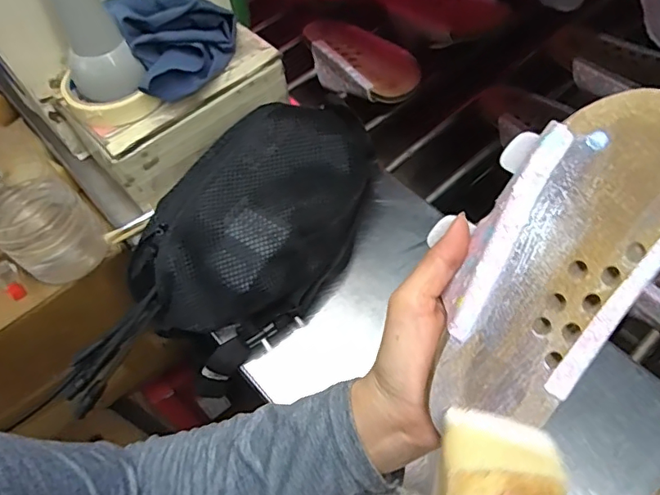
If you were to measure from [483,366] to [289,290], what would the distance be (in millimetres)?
235

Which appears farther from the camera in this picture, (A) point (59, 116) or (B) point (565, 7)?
(B) point (565, 7)

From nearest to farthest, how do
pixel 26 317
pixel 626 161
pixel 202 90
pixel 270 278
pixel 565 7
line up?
pixel 626 161 → pixel 270 278 → pixel 202 90 → pixel 26 317 → pixel 565 7

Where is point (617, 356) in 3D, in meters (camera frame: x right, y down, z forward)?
(0.236, 0.089, 0.417)

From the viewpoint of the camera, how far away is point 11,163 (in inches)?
22.80

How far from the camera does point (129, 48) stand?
472mm

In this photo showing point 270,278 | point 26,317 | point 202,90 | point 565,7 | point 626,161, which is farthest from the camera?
point 565,7

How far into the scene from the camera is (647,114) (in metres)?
0.25

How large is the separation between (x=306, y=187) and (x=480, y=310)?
243 millimetres

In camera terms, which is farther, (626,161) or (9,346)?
(9,346)

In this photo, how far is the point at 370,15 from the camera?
0.73 metres

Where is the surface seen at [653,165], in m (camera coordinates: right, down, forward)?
(0.158, -0.040, 0.249)

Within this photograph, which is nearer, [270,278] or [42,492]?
[42,492]

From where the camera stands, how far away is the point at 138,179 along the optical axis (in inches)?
19.94

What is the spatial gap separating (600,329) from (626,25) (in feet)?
2.13

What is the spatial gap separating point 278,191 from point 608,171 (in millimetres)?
276

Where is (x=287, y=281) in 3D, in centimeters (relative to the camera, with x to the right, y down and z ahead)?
(-3.6, 2.9, 45.6)

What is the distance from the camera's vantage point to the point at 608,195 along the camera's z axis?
24.9cm

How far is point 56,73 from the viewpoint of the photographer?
0.52 meters

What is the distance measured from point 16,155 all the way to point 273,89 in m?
0.28

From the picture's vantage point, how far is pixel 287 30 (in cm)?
78.0

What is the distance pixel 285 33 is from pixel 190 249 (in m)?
0.46

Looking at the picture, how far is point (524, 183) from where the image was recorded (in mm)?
249
